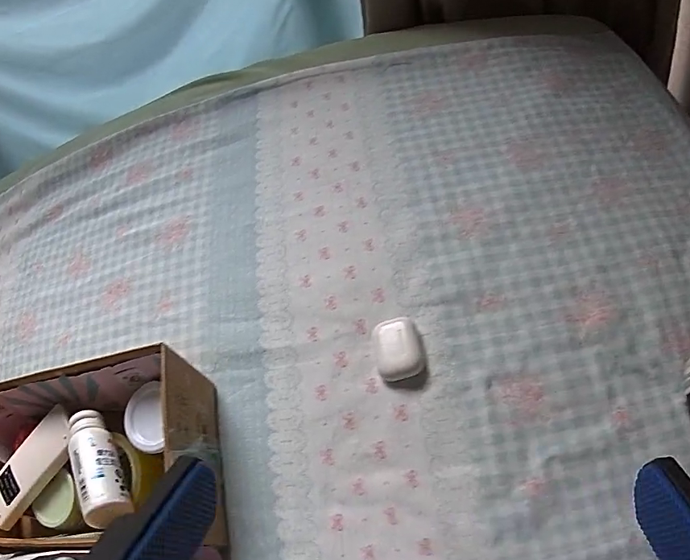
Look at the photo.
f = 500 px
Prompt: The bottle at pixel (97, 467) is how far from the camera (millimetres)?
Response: roughly 366 millimetres

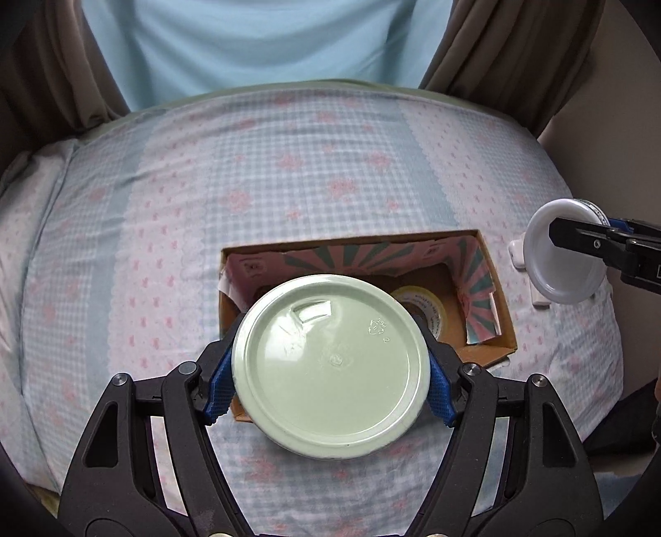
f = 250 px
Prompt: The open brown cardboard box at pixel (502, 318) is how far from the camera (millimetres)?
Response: roughly 260 millimetres

